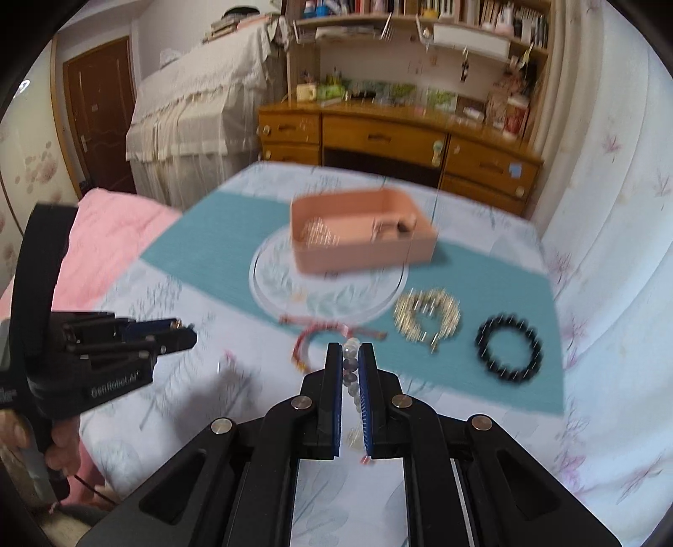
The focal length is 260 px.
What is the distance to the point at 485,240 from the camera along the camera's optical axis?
0.368 metres

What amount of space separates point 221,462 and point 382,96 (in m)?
1.554

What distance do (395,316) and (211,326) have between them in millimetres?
200

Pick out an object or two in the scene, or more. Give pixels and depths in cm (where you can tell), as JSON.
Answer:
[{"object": "black bead bracelet", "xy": [507, 353]}, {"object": "wooden dresser", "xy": [395, 142], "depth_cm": 82.0}, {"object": "white pearl bracelet", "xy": [351, 370]}]

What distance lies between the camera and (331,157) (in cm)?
97.9

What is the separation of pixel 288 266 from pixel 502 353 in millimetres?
271

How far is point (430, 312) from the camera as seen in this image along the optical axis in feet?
0.886

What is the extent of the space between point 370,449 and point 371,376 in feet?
0.103

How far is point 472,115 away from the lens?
0.930 metres

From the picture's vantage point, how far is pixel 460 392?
0.211 meters

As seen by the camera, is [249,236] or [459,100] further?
[459,100]

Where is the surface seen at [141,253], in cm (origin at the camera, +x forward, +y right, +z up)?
(33.7, -35.7, 6.3)

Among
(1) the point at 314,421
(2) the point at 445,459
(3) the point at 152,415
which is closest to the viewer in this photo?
(2) the point at 445,459

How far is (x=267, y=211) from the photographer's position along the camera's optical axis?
404 mm

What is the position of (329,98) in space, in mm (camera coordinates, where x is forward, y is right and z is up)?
(1018, -92, 946)

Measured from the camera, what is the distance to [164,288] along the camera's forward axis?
0.286m

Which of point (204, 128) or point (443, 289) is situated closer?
point (443, 289)

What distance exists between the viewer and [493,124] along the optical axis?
875 mm
